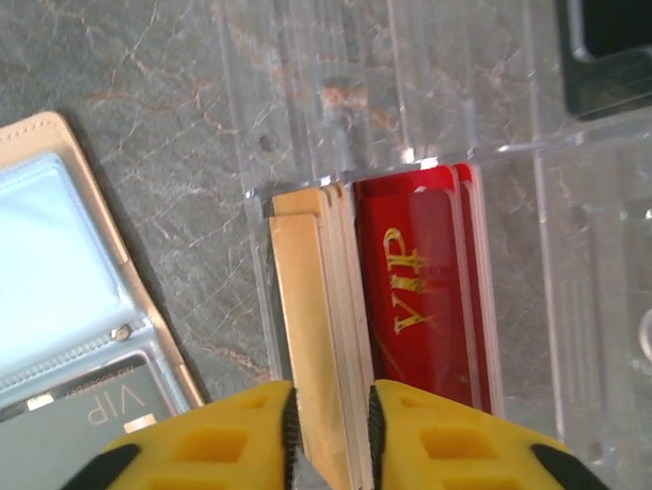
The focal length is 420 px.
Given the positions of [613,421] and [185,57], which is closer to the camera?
[185,57]

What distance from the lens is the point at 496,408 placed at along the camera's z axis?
9.4cm

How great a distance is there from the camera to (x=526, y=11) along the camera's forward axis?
163 mm

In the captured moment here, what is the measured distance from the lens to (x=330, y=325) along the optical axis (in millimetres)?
110

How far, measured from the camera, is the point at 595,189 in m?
0.173

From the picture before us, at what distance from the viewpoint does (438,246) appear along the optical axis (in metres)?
0.097

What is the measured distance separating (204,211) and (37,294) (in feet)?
0.207

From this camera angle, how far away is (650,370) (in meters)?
0.183

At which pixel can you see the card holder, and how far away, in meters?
(51, 257), 0.145 meters

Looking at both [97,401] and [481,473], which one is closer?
[481,473]

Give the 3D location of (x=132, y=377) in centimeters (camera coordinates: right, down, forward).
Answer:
(-7.0, 4.8, 15.1)

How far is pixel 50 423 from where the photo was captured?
14.8 cm

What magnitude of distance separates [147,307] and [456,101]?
0.142 m

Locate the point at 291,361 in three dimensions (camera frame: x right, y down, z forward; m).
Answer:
(-0.012, 0.040, 0.145)

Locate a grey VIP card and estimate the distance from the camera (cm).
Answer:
(110, 399), 15.0 cm

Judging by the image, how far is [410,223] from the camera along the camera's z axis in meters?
0.104

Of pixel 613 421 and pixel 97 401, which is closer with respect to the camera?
pixel 97 401

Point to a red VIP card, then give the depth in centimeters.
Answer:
[419, 289], 10.5 centimeters

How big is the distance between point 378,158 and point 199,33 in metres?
0.080

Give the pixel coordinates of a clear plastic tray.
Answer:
[521,203]

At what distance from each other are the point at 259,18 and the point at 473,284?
12.4 centimetres
